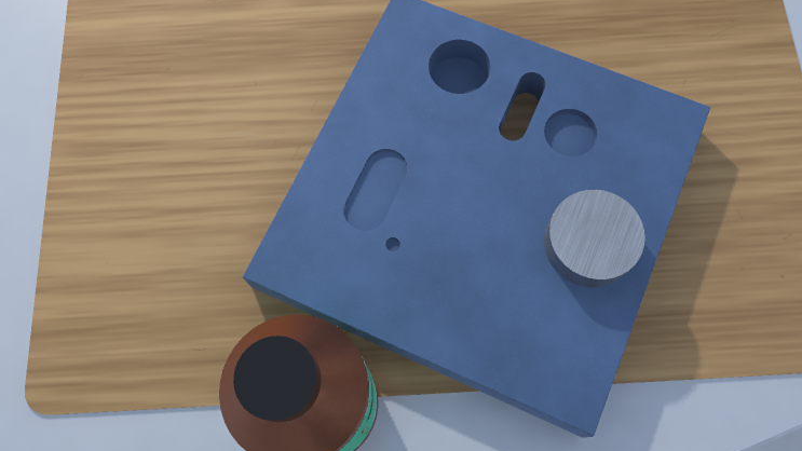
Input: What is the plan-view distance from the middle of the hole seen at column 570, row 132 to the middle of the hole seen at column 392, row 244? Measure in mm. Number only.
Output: 119
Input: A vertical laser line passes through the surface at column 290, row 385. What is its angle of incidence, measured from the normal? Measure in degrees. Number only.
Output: 0
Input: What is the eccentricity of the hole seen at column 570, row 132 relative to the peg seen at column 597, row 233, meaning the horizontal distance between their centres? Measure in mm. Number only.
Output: 66
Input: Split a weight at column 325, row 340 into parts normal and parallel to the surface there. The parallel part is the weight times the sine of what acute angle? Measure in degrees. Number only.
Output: 56
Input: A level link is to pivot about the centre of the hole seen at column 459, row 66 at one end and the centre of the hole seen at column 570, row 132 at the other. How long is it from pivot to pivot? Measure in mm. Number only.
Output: 75
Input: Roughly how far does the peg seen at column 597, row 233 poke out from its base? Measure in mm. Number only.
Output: 17
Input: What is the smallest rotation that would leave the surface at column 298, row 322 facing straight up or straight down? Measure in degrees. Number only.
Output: 56
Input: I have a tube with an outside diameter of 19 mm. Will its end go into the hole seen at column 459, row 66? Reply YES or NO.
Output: YES.
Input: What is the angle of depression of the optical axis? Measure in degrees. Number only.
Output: 72
